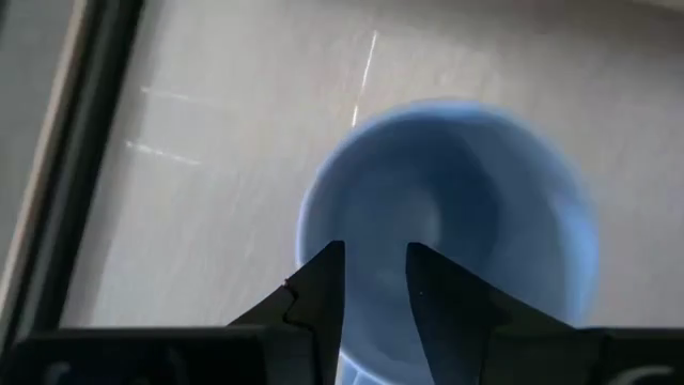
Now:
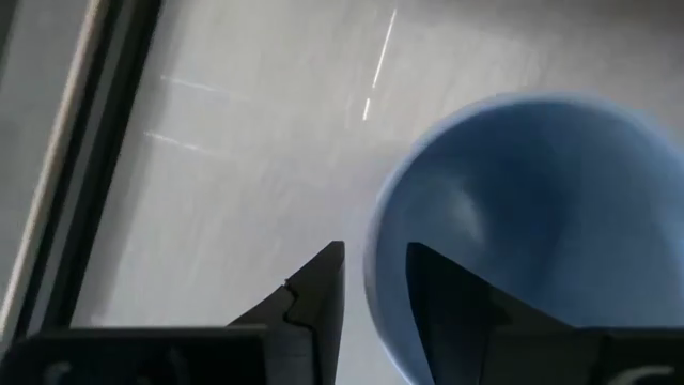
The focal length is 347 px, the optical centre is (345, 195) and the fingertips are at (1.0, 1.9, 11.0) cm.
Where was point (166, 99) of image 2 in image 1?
[146, 111]
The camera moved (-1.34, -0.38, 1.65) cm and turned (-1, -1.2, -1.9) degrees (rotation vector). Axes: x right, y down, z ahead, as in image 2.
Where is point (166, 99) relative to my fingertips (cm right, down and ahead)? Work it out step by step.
Match in image 1: (146, 111)
Lens distortion: small
Corrected for the turn = (146, 111) rotated by (1, 1.2, 1.9) degrees = (158, 99)
Disparity in x = 158 - 166 = -8 px, too small to triangulate
Estimated depth ~ 21.2 cm
Right of the camera = (x - centre x) * depth / focal length = (166 - 345) * 21.2 / 347 = -10.9 cm
Down from the camera = (y - centre y) * depth / focal length = (99 - 195) * 21.2 / 347 = -5.9 cm
From the fingertips = (right, down, depth) - fingertips = (-10.9, -5.9, 21.2) - (1.0, 1.9, 11.0) = (-11.9, -7.8, 10.2) cm
Would closing now pinch that exact spot? no
